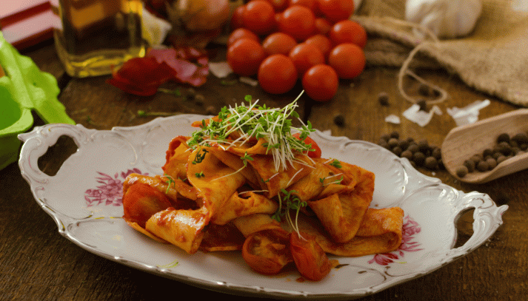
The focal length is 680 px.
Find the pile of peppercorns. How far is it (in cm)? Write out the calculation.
Location: (413, 151)
Endpoints: (381, 137), (443, 163)
Span in pixels = sqrt((443 - 381)**2 + (163 - 137)**2) = 67 px
Physical span ~ 5.5 cm
Distance = focal length * physical span / span in pixels = 680 * 5.5 / 67 = 55.8 cm
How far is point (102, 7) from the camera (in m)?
0.630
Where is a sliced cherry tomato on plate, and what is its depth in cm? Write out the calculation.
Location: (267, 251)
Endpoints: (242, 256), (289, 245)
Span in pixels = sqrt((289 - 242)**2 + (256 - 245)**2) = 48 px
Physical span ~ 2.8 cm
Distance = focal length * physical span / span in pixels = 680 * 2.8 / 48 = 39.7 cm
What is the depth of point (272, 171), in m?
0.414
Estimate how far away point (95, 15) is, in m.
0.627
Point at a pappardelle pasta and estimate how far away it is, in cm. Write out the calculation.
Location: (261, 195)
Endpoints: (129, 175), (400, 220)
Span in pixels = sqrt((400 - 129)**2 + (220 - 175)**2) = 275 px
Physical span ~ 16.9 cm
Distance = focal length * physical span / span in pixels = 680 * 16.9 / 275 = 41.8 cm
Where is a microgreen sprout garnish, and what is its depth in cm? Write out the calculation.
Location: (257, 127)
Endpoints: (195, 132), (313, 130)
Span in pixels = sqrt((313 - 195)**2 + (132 - 130)**2) = 118 px
Physical span ~ 7.4 cm
Distance = focal length * physical span / span in pixels = 680 * 7.4 / 118 = 42.6 cm
